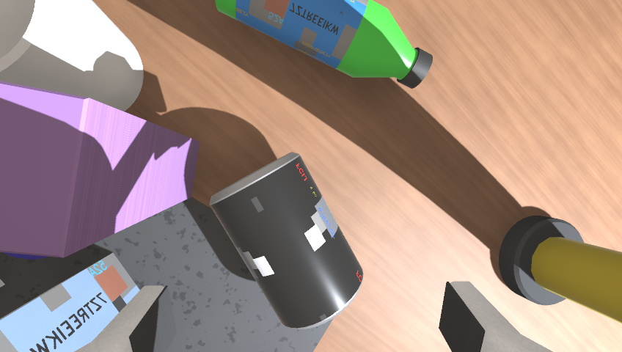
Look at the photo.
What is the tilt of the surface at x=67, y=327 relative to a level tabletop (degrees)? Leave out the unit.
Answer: 90
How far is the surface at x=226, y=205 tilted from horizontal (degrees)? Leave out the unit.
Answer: 39
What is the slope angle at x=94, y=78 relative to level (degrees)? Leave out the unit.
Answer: 88
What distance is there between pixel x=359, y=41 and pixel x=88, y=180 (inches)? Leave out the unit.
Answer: 7
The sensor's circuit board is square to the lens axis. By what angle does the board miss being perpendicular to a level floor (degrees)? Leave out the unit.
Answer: 79
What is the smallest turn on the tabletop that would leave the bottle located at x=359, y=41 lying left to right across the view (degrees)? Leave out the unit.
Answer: 22
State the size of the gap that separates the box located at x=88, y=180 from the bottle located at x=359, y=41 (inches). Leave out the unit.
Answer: 4
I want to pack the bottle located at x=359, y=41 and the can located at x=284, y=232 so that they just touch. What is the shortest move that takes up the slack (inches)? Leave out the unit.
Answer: 3
